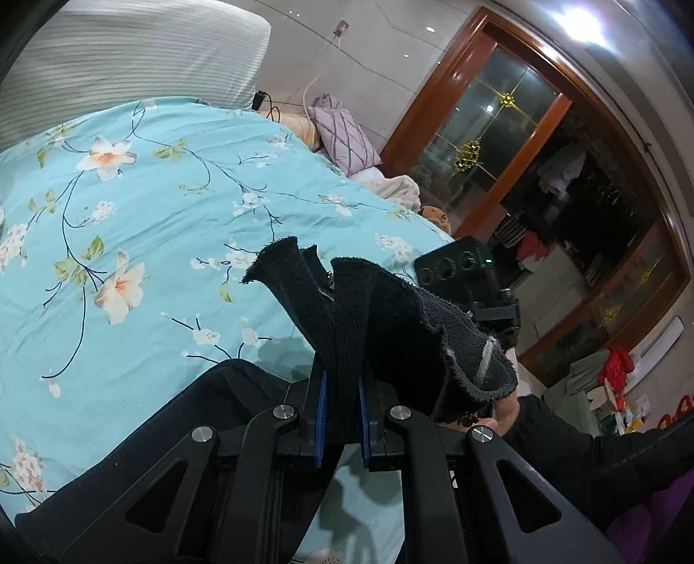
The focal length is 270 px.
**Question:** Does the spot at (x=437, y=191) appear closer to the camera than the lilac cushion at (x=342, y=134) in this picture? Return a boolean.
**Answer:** false

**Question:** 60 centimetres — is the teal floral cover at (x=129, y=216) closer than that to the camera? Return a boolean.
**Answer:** true

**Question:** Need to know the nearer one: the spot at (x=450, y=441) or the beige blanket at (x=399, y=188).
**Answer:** the spot at (x=450, y=441)

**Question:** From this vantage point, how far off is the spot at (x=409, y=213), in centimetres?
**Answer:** around 57.5 centimetres

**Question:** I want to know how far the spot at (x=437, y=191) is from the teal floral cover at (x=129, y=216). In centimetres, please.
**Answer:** around 243.3 centimetres

